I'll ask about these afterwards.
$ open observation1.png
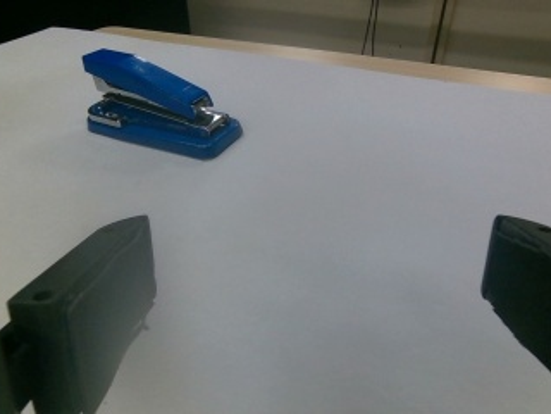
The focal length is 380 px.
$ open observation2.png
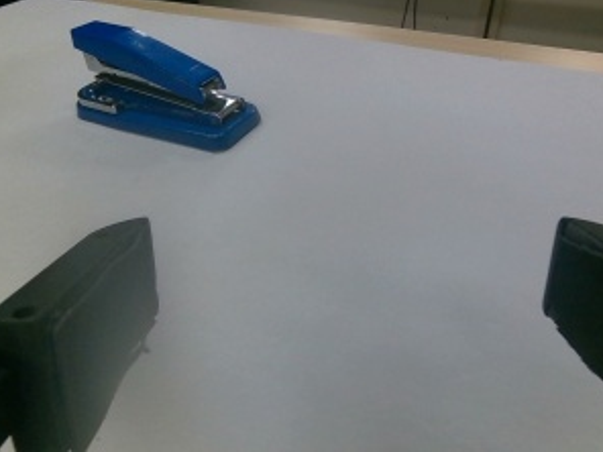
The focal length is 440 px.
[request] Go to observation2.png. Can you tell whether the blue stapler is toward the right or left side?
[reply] left
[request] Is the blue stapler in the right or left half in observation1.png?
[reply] left
